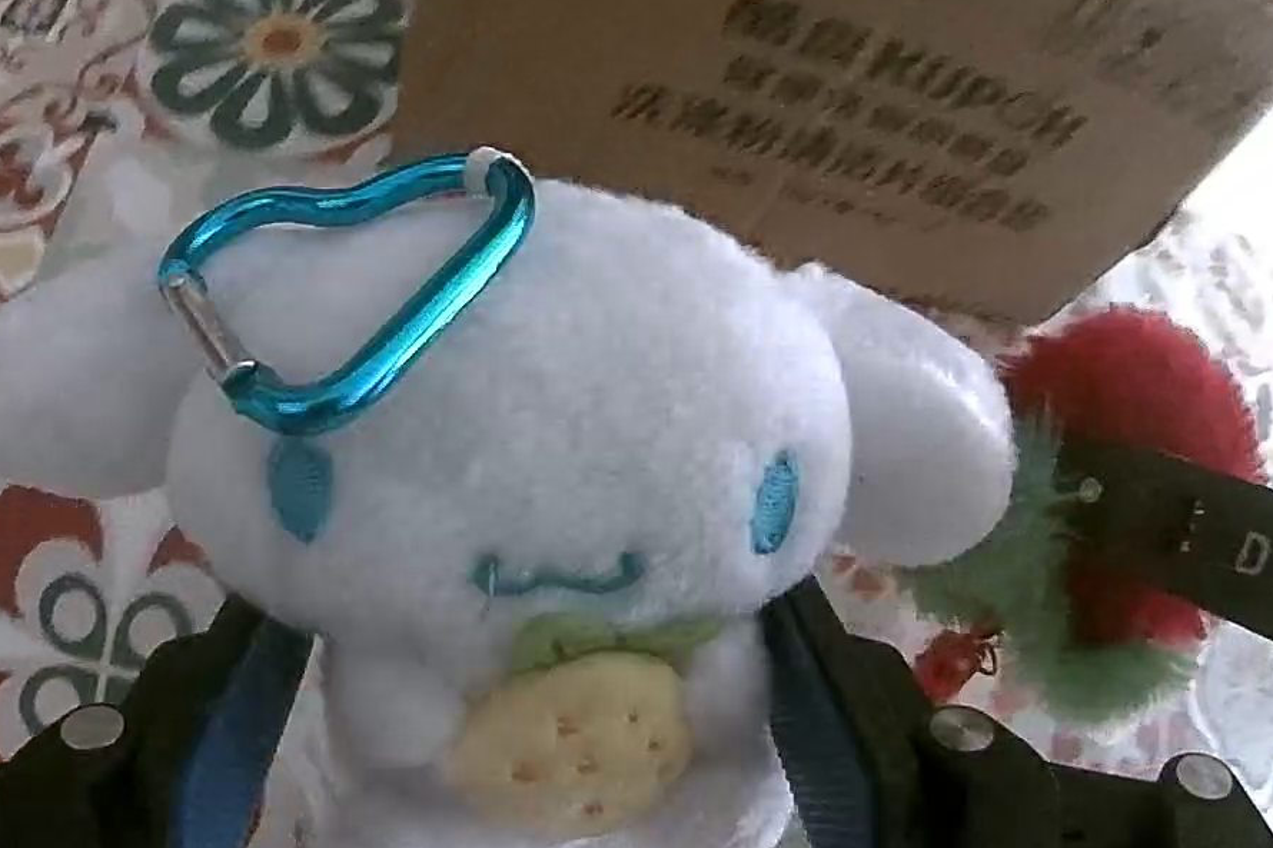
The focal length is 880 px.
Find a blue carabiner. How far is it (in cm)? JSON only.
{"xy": [276, 405], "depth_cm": 8.2}
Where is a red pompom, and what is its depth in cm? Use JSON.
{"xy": [1126, 373], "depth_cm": 14.5}
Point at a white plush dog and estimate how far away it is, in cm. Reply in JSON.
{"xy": [538, 554], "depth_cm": 8.6}
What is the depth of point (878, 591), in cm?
22.0
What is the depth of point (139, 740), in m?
0.074
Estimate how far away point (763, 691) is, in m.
0.097
